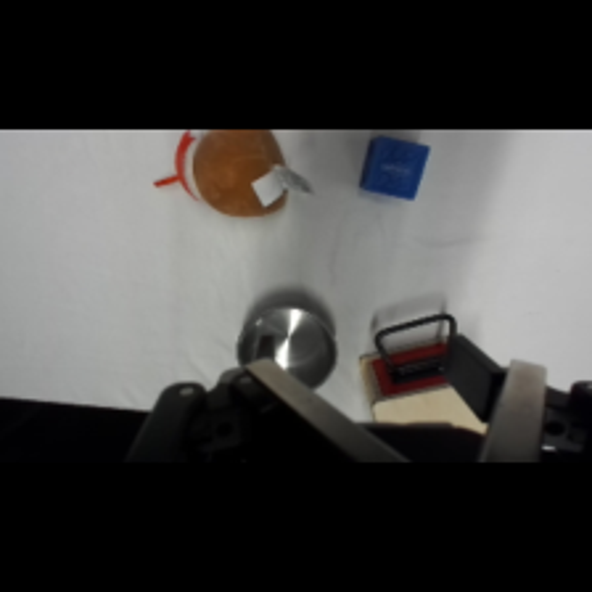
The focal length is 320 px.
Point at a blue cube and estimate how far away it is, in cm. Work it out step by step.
Location: (392, 167)
Edges: (368, 161), (422, 175)
Span in the image = √((422 − 368)² + (175 − 161)²) = 56 px
Actual span ≈ 5.8 cm
Depth = focal length × actual span ÷ span in the image = 320 × 5.8 ÷ 56 = 33.1 cm
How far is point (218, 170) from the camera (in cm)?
32.4
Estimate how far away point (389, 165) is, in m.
0.34
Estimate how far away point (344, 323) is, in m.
0.46
